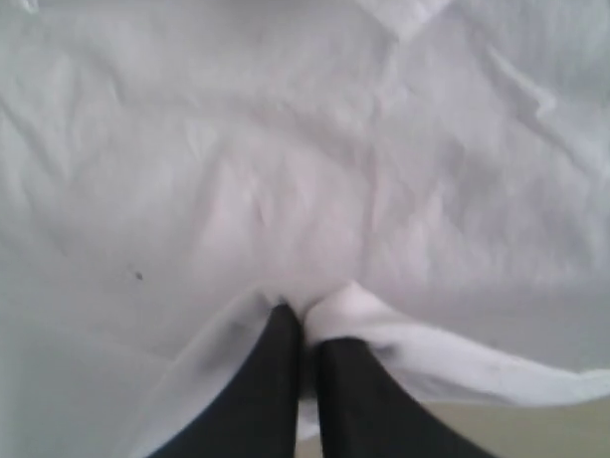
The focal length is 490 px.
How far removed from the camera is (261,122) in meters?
0.228

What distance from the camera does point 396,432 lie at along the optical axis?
0.225 ft

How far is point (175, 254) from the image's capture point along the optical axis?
26.6 centimetres

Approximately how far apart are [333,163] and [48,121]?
0.598 feet

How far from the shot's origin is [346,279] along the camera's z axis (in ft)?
0.731

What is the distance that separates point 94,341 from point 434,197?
0.220 meters

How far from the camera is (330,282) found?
0.227 meters

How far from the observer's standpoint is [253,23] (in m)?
0.222

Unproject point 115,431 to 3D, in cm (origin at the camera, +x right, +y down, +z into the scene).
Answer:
(-11.6, 12.4, 30.8)

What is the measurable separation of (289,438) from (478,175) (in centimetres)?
15.5

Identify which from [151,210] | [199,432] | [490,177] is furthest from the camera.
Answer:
[151,210]

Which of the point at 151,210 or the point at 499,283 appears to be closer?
the point at 499,283

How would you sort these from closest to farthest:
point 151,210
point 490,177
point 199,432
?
point 199,432, point 490,177, point 151,210

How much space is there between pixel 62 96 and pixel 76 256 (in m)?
0.094

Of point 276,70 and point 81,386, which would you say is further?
point 81,386

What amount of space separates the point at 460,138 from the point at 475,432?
127 mm

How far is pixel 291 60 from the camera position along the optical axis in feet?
0.709

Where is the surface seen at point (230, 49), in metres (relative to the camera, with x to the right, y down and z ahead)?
(-0.035, -0.085, 0.229)

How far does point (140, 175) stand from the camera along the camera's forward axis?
0.871ft

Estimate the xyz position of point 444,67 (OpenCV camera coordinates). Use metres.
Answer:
(0.057, -0.066, 0.198)

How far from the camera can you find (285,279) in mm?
236

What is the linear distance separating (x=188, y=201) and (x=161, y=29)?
0.087 m
